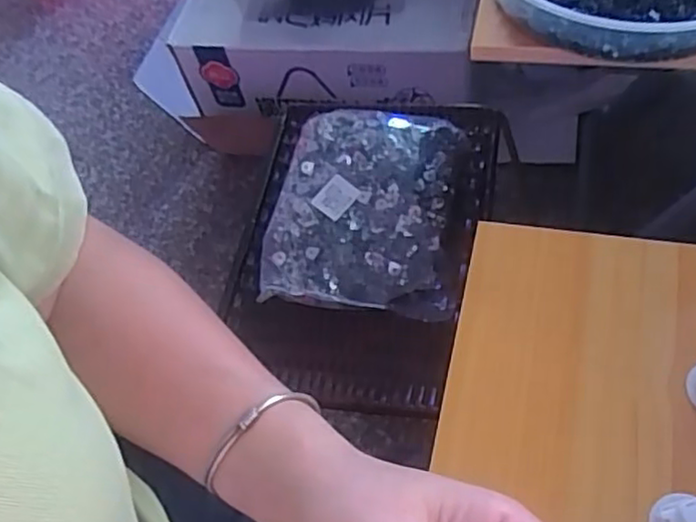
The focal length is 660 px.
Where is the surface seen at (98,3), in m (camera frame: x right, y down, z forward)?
(-0.651, -0.671, 1.883)

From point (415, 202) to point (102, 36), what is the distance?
1397 millimetres

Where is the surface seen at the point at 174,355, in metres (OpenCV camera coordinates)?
(-0.077, 0.044, 0.299)

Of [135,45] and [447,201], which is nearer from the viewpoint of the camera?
[447,201]

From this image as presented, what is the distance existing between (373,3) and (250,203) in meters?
0.385

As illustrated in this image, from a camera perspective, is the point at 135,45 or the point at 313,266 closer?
the point at 313,266

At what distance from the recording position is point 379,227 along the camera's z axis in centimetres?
62.5

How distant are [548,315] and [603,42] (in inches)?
7.51

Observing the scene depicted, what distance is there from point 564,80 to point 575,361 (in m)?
0.890

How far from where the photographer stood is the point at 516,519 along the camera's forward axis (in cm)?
20.1

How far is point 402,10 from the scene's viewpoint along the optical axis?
1.055 metres

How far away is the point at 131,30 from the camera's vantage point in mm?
1712

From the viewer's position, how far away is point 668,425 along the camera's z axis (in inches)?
13.45

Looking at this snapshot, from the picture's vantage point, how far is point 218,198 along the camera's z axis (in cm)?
123.4

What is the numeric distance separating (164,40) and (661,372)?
107.3 centimetres

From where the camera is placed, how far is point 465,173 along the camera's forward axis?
0.723 meters

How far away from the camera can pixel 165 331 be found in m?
0.310

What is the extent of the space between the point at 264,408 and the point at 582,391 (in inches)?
7.44

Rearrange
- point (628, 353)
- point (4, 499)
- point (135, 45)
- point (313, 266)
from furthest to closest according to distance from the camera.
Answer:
point (135, 45), point (313, 266), point (628, 353), point (4, 499)

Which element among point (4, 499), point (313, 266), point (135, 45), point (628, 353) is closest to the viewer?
point (4, 499)

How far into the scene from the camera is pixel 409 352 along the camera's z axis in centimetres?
59.5

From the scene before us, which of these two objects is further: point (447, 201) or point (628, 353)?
point (447, 201)

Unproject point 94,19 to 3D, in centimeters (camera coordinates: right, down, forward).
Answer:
(-64.2, -60.8, 182.0)
